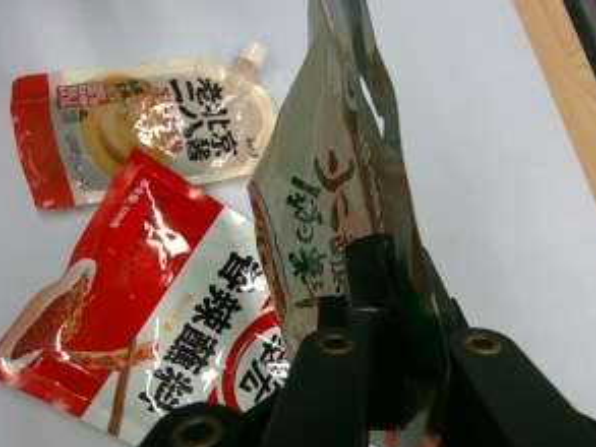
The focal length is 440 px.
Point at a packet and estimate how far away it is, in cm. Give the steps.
Location: (186, 108)
Edge pixels: (19, 146), (273, 102)
Apparent span = √((273 − 19)² + (146 − 102)²) = 258 px
Actual span ≈ 16.2 cm
Depth = focal length × actual span / apparent span = 440 × 16.2 / 258 = 27.6 cm
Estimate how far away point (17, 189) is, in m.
0.27
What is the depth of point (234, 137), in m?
0.31
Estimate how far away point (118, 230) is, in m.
0.27
